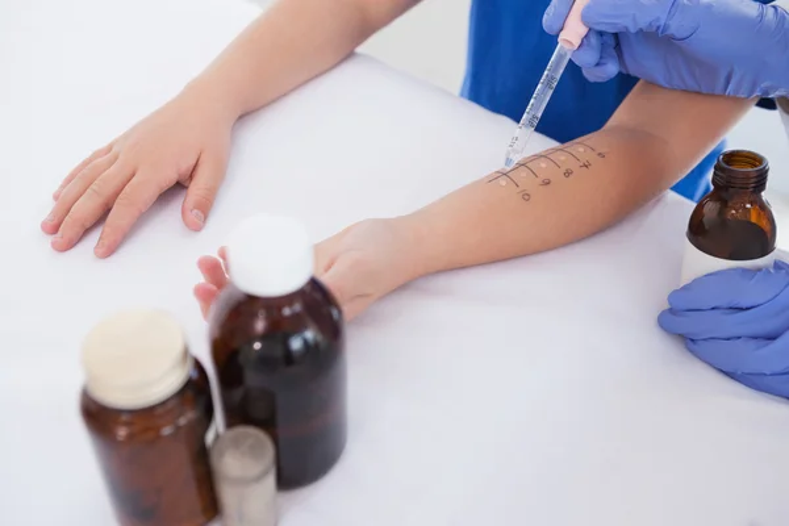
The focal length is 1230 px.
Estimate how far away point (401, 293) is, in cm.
70.3
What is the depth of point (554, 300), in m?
0.698
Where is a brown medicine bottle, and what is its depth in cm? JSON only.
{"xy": [280, 347], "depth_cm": 52.7}
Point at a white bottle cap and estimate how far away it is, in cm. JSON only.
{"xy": [136, 359], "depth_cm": 50.2}
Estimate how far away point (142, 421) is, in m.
0.515
